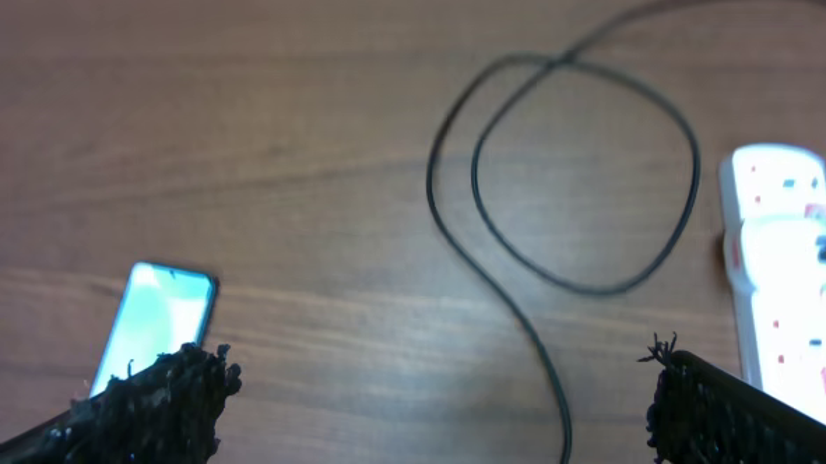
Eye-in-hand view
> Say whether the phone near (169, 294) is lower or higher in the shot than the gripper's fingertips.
higher
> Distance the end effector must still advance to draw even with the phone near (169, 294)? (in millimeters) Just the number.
227
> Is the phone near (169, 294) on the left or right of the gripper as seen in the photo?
left
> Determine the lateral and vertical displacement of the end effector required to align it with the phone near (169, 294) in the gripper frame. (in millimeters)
221 left; 140 down
